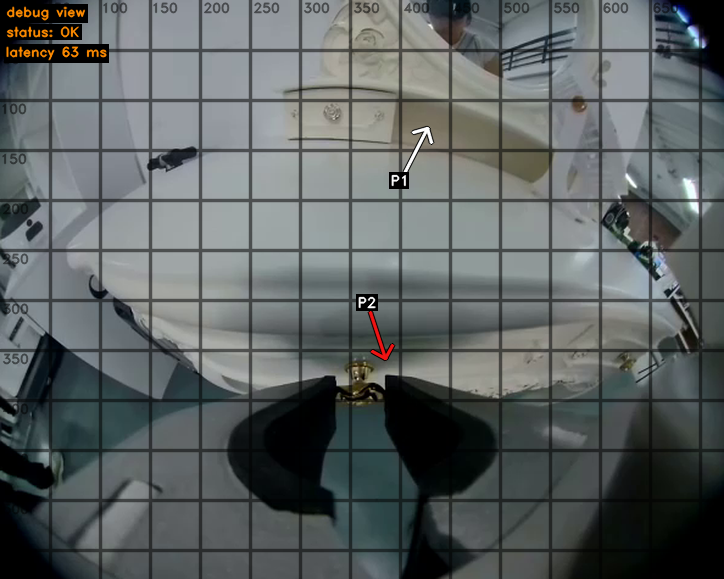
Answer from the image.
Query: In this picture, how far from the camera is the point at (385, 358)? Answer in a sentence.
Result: The z-distance from the camera to the point at (385, 358) is 9.3 centimeters.
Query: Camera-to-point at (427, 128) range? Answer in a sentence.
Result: Relative to the camera, the point at (427, 128) sits at a depth of 25.1 centimeters.
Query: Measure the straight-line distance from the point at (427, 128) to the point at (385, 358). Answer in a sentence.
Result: The estimated distance from the point at (385, 358) to the point at (427, 128) is 37.1 centimeters.
